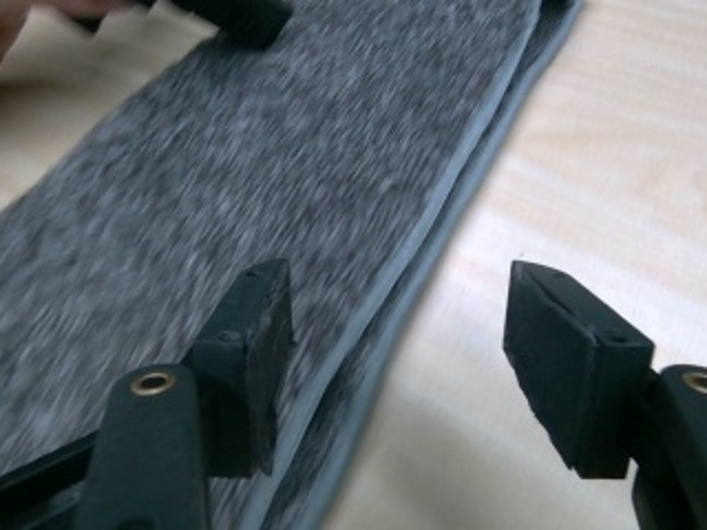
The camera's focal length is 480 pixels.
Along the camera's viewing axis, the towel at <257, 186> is 17.0 cm out.
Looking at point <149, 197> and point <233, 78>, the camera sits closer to point <149, 197>.
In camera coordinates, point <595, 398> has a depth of 7.0 cm.
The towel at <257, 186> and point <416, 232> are 5.9 cm apart.
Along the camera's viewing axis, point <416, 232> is 15.5 cm out.
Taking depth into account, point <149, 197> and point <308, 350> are 8.5 cm apart.
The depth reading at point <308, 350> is 13.7 cm.
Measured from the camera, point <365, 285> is 14.7 cm away.
